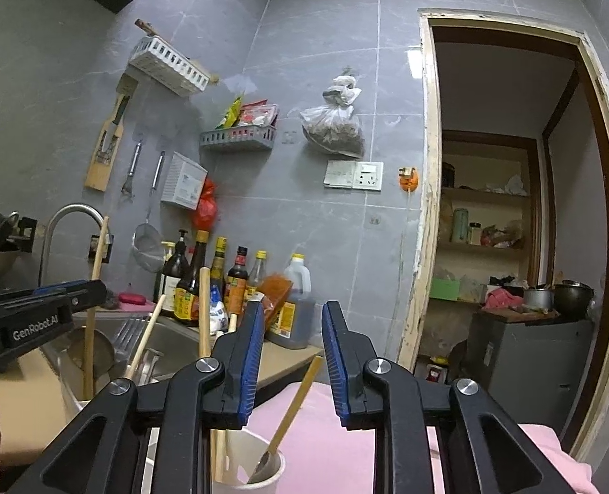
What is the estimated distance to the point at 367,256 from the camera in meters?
0.79

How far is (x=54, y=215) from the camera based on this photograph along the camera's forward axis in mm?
434

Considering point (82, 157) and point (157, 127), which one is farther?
point (157, 127)

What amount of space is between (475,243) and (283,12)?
1827 mm

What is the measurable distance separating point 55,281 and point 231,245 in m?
0.58

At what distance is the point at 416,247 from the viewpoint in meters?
0.75

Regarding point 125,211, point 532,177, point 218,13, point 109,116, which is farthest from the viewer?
point 532,177

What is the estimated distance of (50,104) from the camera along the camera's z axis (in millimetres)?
456

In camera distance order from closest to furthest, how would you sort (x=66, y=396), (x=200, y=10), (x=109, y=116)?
(x=66, y=396)
(x=109, y=116)
(x=200, y=10)

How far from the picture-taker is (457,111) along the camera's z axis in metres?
1.80

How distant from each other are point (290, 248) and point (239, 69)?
81.6cm

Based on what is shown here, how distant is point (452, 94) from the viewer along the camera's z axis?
5.759 feet

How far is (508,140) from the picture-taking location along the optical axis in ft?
5.49

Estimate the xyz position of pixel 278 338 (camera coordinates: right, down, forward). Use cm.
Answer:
(-6.7, 24.3, 75.0)

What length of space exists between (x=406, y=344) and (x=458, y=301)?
4.132 feet

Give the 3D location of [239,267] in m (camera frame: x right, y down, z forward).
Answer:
(-0.200, 0.063, 0.891)

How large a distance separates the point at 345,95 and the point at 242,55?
61.6 centimetres

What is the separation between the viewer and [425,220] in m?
0.75

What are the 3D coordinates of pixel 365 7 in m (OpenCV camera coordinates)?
(0.268, -0.979, 0.895)

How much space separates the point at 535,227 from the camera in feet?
5.02

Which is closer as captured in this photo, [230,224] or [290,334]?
[290,334]

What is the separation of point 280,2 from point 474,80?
4.381 ft

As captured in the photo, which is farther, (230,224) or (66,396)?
(230,224)
